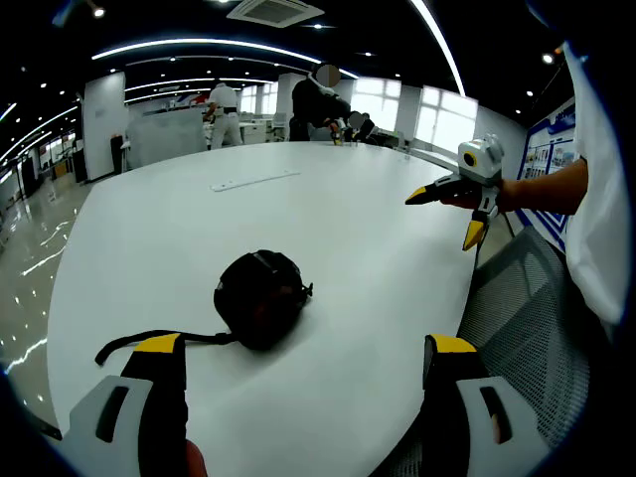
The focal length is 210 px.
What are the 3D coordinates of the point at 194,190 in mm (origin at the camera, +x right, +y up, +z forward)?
(-336, 147, 511)

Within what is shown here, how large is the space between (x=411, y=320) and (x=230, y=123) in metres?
2.741

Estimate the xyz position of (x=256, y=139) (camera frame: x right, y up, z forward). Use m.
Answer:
(-0.970, 1.754, 3.189)

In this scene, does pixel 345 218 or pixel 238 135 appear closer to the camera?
pixel 345 218

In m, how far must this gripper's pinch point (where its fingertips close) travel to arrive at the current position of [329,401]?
0.103

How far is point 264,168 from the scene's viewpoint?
72.6cm

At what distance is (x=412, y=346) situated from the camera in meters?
0.212

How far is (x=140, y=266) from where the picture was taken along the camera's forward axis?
0.254 metres

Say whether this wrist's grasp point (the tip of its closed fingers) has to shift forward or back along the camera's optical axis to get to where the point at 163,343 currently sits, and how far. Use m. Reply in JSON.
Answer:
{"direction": "back", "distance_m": 0.042}

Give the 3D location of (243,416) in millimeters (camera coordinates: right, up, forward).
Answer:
(-63, -157, 133)

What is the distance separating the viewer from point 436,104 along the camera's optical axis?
387.7 centimetres

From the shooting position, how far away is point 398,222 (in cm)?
48.3

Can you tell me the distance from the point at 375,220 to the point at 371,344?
0.314 meters

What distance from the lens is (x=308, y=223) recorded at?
42.0 cm

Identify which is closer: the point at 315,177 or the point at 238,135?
the point at 315,177

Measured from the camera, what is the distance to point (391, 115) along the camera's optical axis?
4769 millimetres

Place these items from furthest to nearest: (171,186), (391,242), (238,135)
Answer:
(238,135)
(171,186)
(391,242)

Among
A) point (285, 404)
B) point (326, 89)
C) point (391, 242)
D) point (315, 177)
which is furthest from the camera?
point (326, 89)

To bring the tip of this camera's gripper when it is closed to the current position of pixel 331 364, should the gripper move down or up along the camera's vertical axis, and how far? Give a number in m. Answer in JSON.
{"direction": "down", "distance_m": 0.068}

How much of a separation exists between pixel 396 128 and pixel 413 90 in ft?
4.214

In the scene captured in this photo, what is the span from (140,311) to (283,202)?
15.04 inches

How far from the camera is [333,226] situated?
1.387 feet

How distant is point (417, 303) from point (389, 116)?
611.2 centimetres

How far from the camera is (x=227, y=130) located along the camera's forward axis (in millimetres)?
2210

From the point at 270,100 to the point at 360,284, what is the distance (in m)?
7.273

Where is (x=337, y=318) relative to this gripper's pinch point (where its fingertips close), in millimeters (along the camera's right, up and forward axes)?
(25, -33, 126)

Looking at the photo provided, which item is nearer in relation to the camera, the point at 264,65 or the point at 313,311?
the point at 313,311
